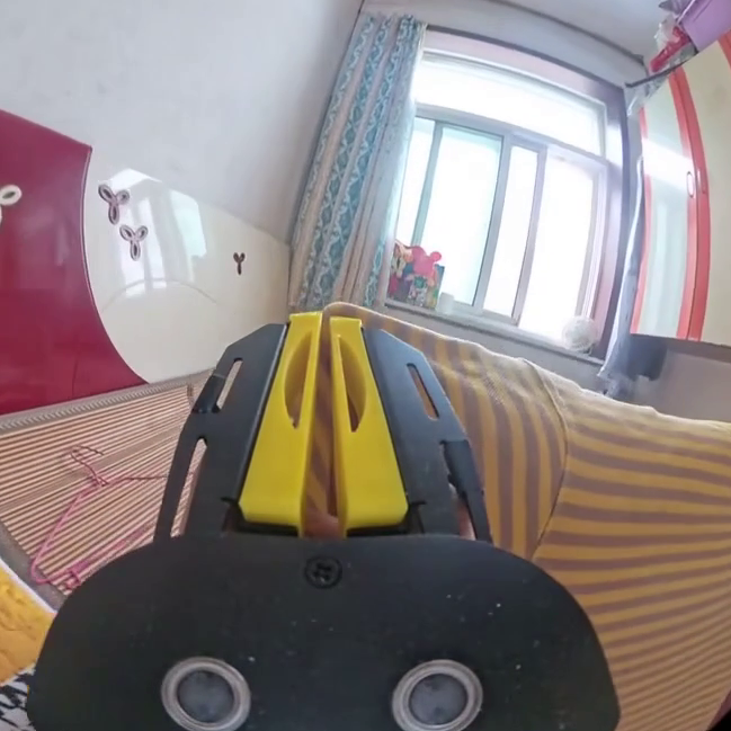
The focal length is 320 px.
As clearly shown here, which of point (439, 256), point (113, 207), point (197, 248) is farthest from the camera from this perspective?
point (439, 256)

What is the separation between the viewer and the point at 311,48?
1.380 metres

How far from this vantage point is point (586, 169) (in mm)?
2175

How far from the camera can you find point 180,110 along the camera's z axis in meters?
0.750

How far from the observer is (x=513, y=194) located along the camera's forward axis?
2276 mm

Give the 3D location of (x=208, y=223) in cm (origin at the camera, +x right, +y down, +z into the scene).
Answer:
(-62.2, -56.1, 108.4)

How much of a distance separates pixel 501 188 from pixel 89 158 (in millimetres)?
2719

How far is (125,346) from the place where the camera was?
0.737 metres

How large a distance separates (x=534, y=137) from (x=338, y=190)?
185.7 cm

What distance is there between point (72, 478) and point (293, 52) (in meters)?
2.209

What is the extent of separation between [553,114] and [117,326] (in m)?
3.574

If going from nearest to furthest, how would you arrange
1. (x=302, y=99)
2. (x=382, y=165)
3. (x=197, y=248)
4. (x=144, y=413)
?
(x=144, y=413) < (x=197, y=248) < (x=302, y=99) < (x=382, y=165)

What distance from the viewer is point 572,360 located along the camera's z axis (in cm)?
210.6

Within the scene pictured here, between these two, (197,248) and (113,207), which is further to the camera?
(197,248)

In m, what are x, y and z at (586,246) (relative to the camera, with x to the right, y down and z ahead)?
(1.978, -0.978, 2.310)

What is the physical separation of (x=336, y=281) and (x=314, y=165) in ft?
2.942

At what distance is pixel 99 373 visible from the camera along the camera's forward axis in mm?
654

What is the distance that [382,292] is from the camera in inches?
82.58

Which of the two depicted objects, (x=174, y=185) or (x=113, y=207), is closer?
(x=113, y=207)

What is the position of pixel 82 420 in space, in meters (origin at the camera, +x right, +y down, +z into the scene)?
(-0.713, 0.165, 0.605)

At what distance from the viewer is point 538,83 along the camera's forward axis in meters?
1.993

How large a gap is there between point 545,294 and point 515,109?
66.79 inches
